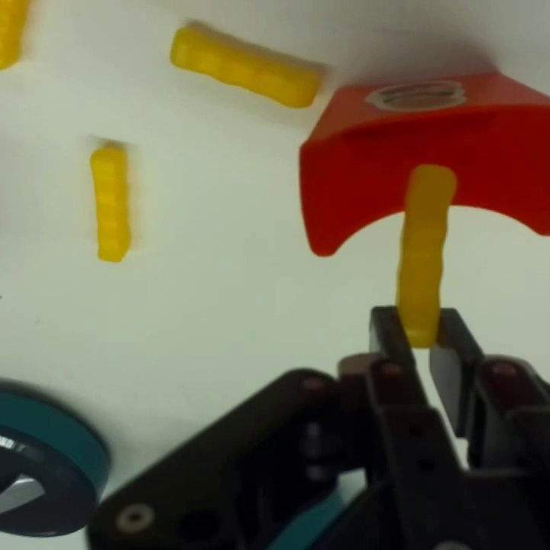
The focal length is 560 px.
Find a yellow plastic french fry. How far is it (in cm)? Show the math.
Pixel: (424, 244)
Edge pixels: (400, 253), (442, 258)
Size in the image = sqrt((442 - 400)^2 + (258 - 253)^2) = 42 px
Physical size: about 1.2 cm
Depth = focal length * physical size / size in the image = 560 * 1.2 / 42 = 16.0 cm
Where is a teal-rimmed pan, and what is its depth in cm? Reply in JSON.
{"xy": [7, 458], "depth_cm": 31.2}
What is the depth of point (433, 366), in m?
0.169
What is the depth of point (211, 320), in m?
0.286
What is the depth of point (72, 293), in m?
0.283
